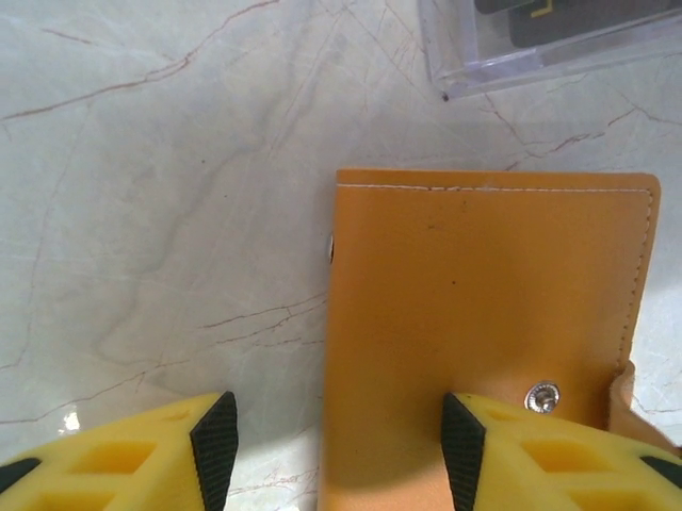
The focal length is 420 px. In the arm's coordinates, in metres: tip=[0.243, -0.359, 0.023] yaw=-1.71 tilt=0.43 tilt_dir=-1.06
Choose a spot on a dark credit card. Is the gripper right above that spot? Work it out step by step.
Dark credit card: pixel (554, 21)
Going straight down, the gripper lands at: (338, 415)
Gap right in the image ≈ 0.039 m
Gap up in the image ≈ 0.081 m
Image right, in the arm's axes = (cos(yaw), sin(yaw)) = (cos(-1.71), sin(-1.71)) = (-0.139, -0.990)
Image up, in the arm's axes = (-sin(yaw), cos(yaw)) = (0.990, -0.139)
Move = gap right × image right + gap up × image up = 0.039 × (-0.139, -0.990) + 0.081 × (0.990, -0.139) = (0.075, -0.050) m
New position = tip + move = (0.243, -0.359) + (0.075, -0.050) = (0.318, -0.409) m
Length of the move = √(0.075² + (-0.050)²) = 0.090 m
Lined up (within 0.02 m)? 0.090 ≥ 0.02, so no
